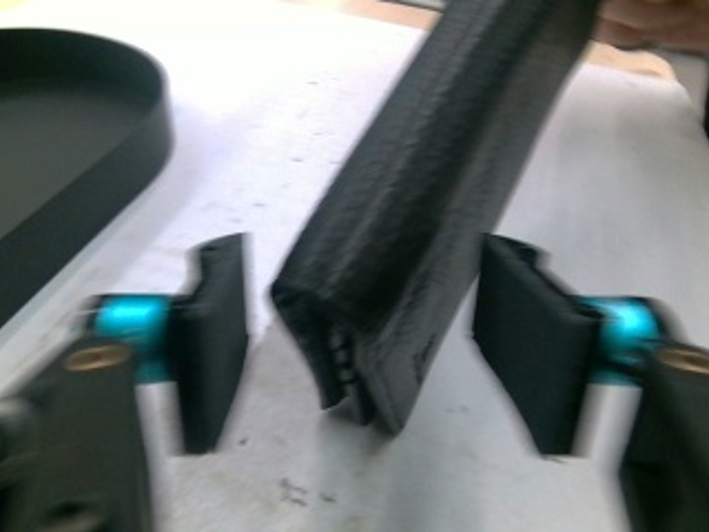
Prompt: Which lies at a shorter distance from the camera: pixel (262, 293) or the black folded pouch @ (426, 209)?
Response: The black folded pouch @ (426, 209)

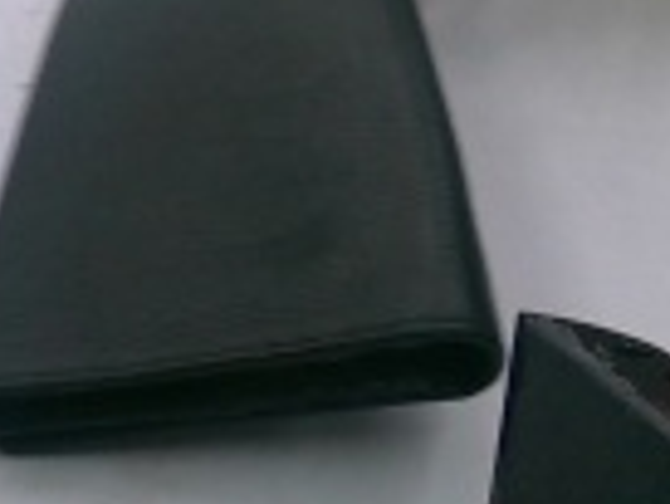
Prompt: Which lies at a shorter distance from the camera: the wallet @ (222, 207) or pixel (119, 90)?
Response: The wallet @ (222, 207)

